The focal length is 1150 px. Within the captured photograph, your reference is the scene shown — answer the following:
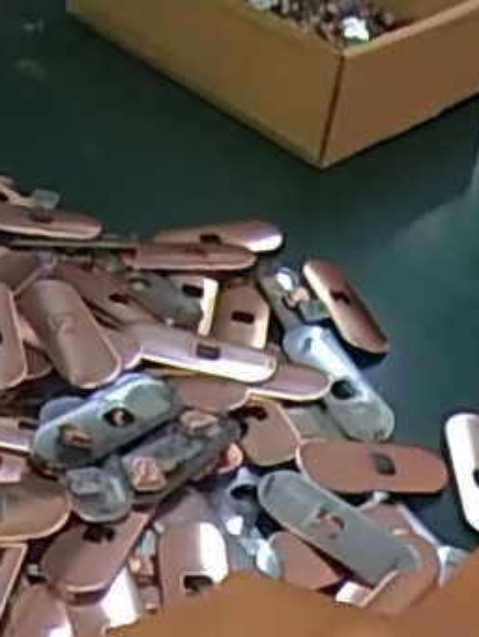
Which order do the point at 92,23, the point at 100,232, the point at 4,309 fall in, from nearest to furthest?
the point at 4,309 → the point at 100,232 → the point at 92,23

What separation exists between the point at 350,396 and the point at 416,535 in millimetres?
61

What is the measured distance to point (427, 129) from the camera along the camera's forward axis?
52.9 cm

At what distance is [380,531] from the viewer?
0.322m

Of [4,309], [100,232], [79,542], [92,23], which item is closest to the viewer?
[79,542]

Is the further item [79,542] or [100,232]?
[100,232]

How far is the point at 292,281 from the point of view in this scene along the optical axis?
0.419 meters

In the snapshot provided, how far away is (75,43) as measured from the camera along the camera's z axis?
54.3 centimetres

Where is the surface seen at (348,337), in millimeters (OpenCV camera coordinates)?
(37, 7, 397)

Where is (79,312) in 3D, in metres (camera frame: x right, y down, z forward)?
(-0.050, -0.002, 0.360)

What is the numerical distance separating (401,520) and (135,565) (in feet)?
0.274

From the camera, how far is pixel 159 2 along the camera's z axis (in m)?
0.503

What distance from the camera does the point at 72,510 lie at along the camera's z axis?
296 mm

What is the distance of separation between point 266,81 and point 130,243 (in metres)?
0.113

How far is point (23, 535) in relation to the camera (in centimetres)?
29.0

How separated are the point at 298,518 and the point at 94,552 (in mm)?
61

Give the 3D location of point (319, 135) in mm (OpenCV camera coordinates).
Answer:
(32, -74, 472)

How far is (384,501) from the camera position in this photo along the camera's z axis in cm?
33.8

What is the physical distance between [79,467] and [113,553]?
0.094 ft

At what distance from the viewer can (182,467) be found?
31.8 centimetres

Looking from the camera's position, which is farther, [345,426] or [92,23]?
[92,23]

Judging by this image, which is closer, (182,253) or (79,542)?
(79,542)

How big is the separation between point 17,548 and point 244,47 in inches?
10.41
